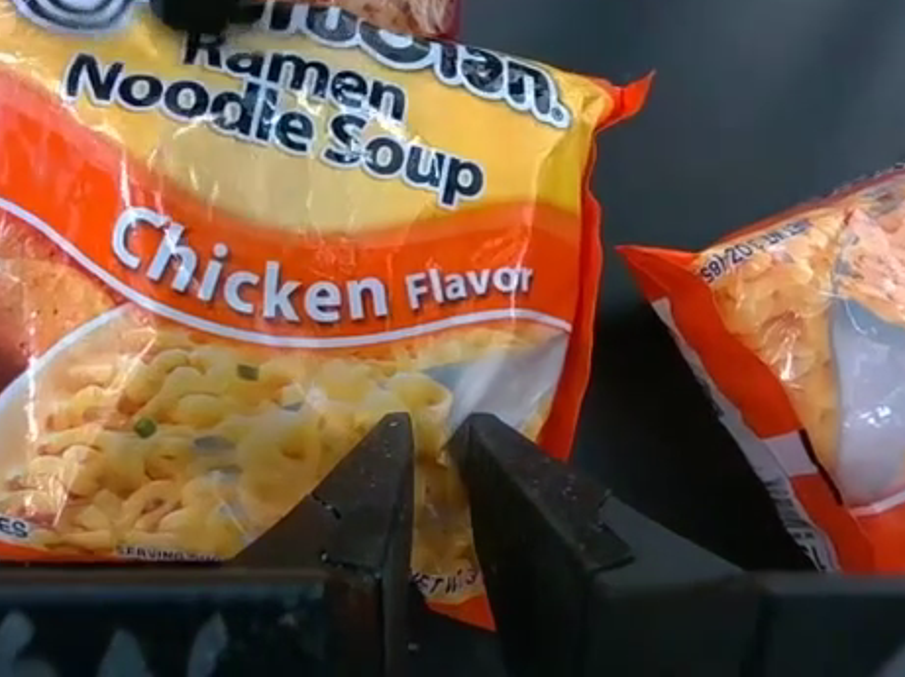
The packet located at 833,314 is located 7.9 centimetres from the end effector's fingertips.
